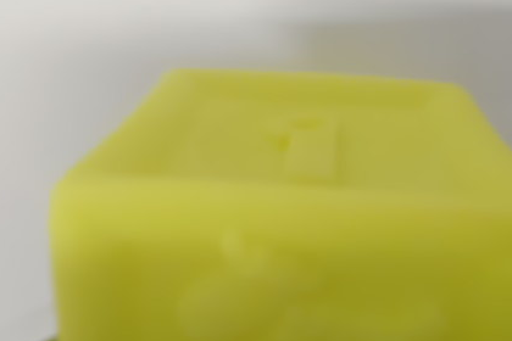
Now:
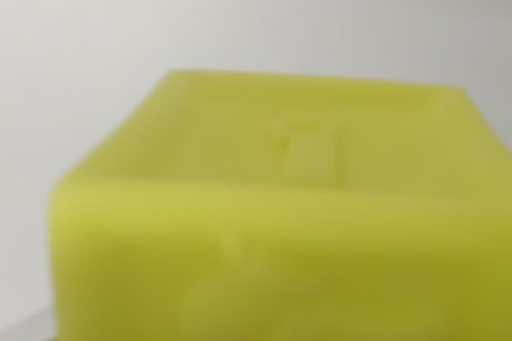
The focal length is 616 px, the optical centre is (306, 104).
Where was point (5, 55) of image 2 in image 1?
out of view
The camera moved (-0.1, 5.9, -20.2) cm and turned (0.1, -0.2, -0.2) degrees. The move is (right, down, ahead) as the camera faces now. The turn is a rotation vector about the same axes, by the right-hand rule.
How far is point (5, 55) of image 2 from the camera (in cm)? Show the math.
Match in image 1: out of view, so can't triangulate
Depth ≈ 36.1 cm
